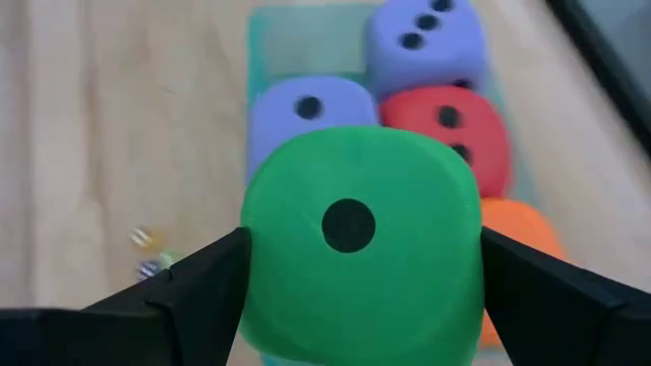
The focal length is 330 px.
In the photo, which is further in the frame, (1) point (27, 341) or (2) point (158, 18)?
(2) point (158, 18)

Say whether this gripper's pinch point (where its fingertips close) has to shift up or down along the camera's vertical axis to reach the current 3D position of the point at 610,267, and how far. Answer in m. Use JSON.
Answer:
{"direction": "down", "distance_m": 0.052}

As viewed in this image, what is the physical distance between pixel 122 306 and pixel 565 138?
37.4 centimetres

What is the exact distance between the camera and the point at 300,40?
1.042ft

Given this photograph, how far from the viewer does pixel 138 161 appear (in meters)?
0.257

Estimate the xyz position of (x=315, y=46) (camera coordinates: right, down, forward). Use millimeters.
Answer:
(-11, -132, 317)

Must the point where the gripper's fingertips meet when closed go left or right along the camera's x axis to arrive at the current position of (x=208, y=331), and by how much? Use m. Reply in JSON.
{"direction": "left", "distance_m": 0.038}

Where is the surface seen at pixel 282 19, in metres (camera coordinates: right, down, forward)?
(-0.044, -0.161, 0.323)

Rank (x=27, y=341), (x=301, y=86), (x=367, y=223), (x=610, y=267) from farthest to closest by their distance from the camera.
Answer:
(x=610, y=267)
(x=301, y=86)
(x=367, y=223)
(x=27, y=341)

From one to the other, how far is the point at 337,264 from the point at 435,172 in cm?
3.8

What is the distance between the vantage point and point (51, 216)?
23.4cm

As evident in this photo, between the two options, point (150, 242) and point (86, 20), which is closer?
point (150, 242)

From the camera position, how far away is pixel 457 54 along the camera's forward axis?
217 mm

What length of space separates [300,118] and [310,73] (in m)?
0.130

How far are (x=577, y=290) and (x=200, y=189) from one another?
0.792 ft

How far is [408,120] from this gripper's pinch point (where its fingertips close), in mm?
115

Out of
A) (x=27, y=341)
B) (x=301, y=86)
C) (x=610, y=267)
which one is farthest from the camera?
(x=610, y=267)

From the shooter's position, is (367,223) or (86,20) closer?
(367,223)

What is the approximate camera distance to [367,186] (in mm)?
94

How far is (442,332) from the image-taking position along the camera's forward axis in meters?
0.084

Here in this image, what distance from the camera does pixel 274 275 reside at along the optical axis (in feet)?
0.298

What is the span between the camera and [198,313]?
0.070 metres

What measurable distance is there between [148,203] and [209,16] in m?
0.189

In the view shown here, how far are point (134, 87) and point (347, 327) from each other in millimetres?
283

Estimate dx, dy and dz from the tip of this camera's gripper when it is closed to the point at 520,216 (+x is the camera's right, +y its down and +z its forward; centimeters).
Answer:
(9.9, 0.0, 7.7)

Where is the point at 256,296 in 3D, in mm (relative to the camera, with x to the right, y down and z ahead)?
(-19, 31, 90)

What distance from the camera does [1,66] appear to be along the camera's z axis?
0.883 feet
